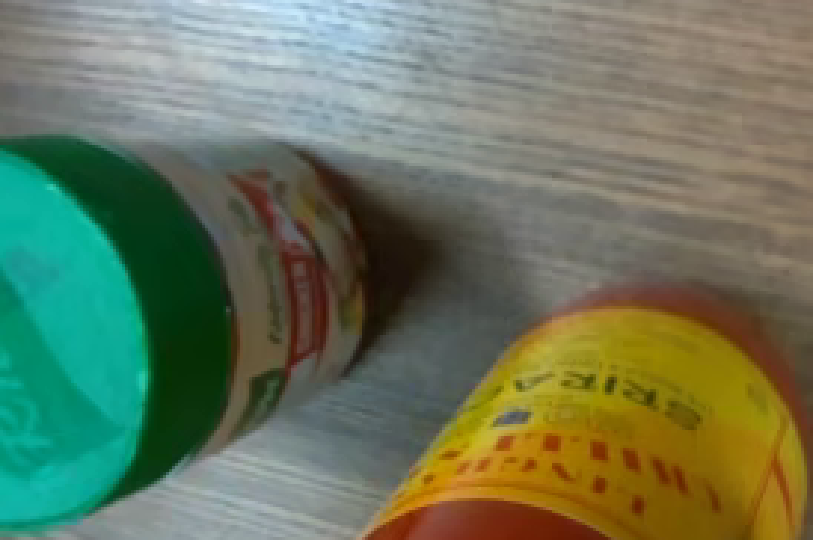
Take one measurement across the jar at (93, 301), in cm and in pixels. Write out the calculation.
True size ~ 6.0 cm
Endpoints: (93, 143), (93, 508)
Size in the image = 508 - 143 = 365 px
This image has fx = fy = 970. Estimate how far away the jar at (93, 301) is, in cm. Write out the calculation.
Depth = focal length * true size / size in the image = 970 * 6.0 / 365 = 15.9 cm
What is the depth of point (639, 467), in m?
0.120
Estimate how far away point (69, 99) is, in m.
0.241
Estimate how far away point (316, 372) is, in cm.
20.4
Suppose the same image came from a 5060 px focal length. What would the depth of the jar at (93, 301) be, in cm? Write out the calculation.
Depth = focal length * true size / size in the image = 5060 * 6.0 / 365 = 83.2 cm
